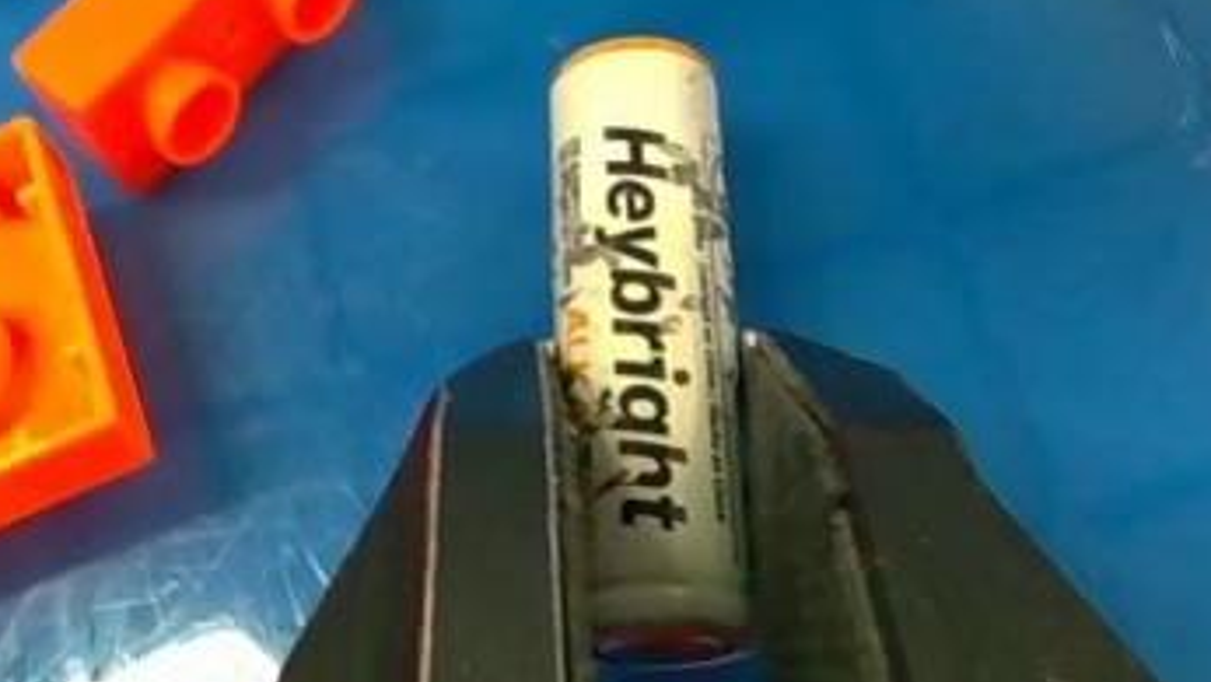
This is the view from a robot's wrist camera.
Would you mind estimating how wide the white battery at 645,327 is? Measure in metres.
0.013
